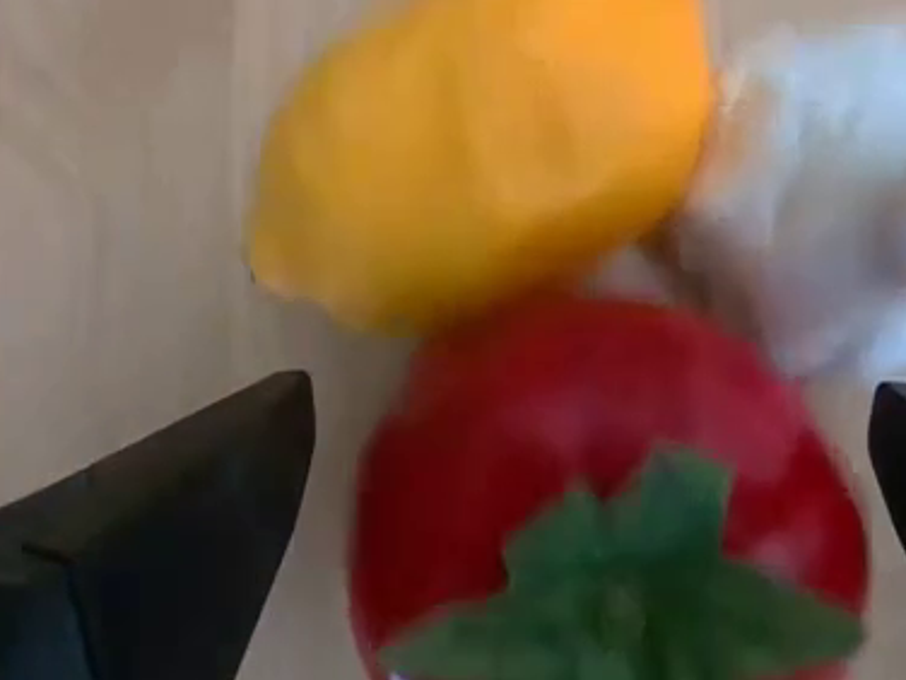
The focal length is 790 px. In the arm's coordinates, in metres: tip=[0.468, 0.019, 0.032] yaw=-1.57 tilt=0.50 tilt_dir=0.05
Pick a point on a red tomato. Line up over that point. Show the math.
Red tomato: pixel (610, 512)
Where the gripper would land: (607, 408)
Gap right in the image ≈ -0.001 m
Gap up in the image ≈ -0.010 m
Image right, in the arm's axes = (cos(yaw), sin(yaw)) = (cos(-1.57), sin(-1.57)) = (0.001, -1.000)
Image up, in the arm's axes = (-sin(yaw), cos(yaw)) = (1.000, 0.001)
Move = gap right × image right + gap up × image up = -0.001 × (0.001, -1.000) + (-0.010) × (1.000, 0.001) = (-0.010, 0.001) m
New position = tip + move = (0.468, 0.019) + (-0.010, 0.001) = (0.458, 0.020) m
Length of the move = √((-0.010)² + 0.001²) = 0.010 m
Already lined up (within 0.02 m)? 0.010 < 0.02, so yes
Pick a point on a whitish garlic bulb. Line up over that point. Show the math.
Whitish garlic bulb: pixel (875, 198)
Where the gripper would land: (607, 408)
Gap right in the image ≈ 0.034 m
Gap up in the image ≈ 0.027 m
Image right, in the arm's axes = (cos(yaw), sin(yaw)) = (cos(-1.57), sin(-1.57)) = (0.001, -1.000)
Image up, in the arm's axes = (-sin(yaw), cos(yaw)) = (1.000, 0.001)
Move = gap right × image right + gap up × image up = 0.034 × (0.001, -1.000) + 0.027 × (1.000, 0.001) = (0.027, -0.034) m
New position = tip + move = (0.468, 0.019) + (0.027, -0.034) = (0.495, -0.015) m
Length of the move = √(0.027² + (-0.034)²) = 0.043 m
Already lined up (within 0.02 m)? 0.043 ≥ 0.02, so no
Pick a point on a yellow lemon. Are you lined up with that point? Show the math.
Yellow lemon: pixel (480, 126)
Where the gripper would land: (607, 408)
Gap right in the image ≈ -0.017 m
Gap up in the image ≈ 0.035 m
Image right, in the arm's axes = (cos(yaw), sin(yaw)) = (cos(-1.57), sin(-1.57)) = (0.001, -1.000)
Image up, in the arm's axes = (-sin(yaw), cos(yaw)) = (1.000, 0.001)
Move = gap right × image right + gap up × image up = -0.017 × (0.001, -1.000) + 0.035 × (1.000, 0.001) = (0.035, 0.017) m
New position = tip + move = (0.468, 0.019) + (0.035, 0.017) = (0.503, 0.036) m
Length of the move = √(0.035² + 0.017²) = 0.039 m
Lined up (within 0.02 m)? 0.039 ≥ 0.02, so no
